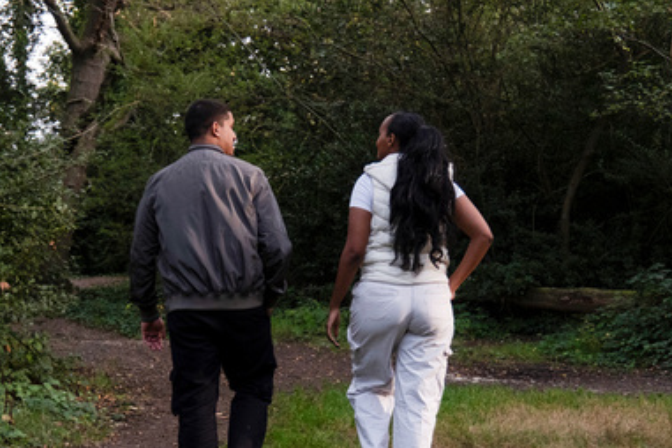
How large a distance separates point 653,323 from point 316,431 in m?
7.08

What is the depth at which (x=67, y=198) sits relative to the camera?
977 centimetres

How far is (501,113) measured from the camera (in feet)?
53.2

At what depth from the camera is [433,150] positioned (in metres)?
4.44

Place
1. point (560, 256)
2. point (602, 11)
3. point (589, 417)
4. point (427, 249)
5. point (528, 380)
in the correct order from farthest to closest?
point (560, 256)
point (602, 11)
point (528, 380)
point (589, 417)
point (427, 249)

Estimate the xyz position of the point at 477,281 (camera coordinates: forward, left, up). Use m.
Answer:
(15.98, -2.37, -0.97)

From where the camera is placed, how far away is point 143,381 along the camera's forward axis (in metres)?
10.2

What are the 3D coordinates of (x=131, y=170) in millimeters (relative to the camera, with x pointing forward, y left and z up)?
(18216, 3982, 1044)

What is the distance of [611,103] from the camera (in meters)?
14.6

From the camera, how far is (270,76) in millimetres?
16374

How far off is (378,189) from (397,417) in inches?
42.2

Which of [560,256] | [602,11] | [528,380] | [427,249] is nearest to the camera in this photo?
[427,249]

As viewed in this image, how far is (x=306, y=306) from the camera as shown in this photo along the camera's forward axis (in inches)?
659

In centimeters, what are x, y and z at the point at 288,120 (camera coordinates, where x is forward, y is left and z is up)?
(1736, 88, 189)

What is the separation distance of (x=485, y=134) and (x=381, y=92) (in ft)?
6.30

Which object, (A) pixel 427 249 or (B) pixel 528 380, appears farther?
(B) pixel 528 380

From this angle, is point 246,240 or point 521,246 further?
point 521,246

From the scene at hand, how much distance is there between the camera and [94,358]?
11.4m

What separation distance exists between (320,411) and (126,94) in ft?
34.9

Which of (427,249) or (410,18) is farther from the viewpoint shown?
(410,18)

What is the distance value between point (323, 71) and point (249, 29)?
149 centimetres

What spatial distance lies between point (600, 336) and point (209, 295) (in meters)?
9.63

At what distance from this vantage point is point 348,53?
53.8 feet
